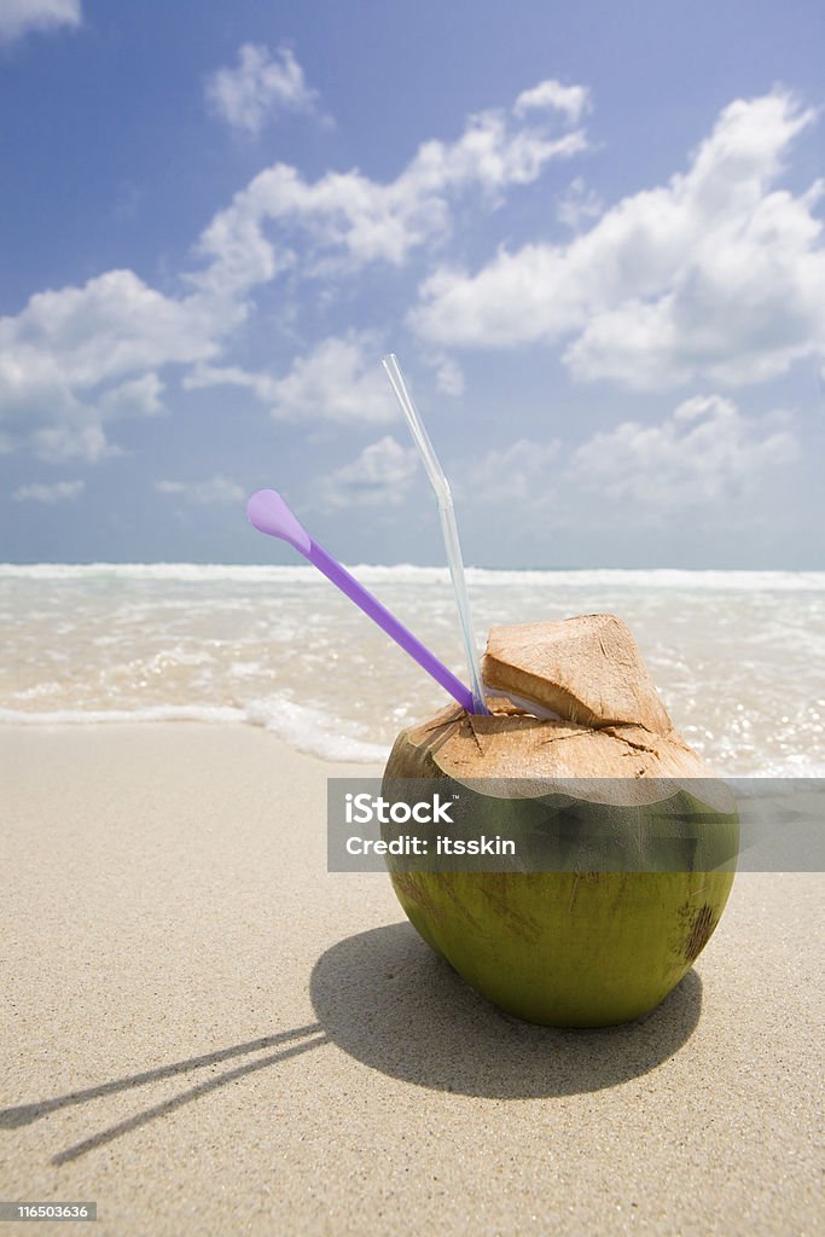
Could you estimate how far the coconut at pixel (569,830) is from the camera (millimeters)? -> about 433 mm
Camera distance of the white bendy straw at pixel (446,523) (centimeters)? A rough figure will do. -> about 44 cm
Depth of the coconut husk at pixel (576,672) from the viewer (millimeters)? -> about 479 mm
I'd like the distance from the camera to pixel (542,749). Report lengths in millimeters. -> about 453 mm
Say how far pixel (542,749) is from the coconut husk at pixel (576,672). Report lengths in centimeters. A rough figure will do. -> about 5 cm
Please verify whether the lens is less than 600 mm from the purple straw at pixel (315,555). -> yes
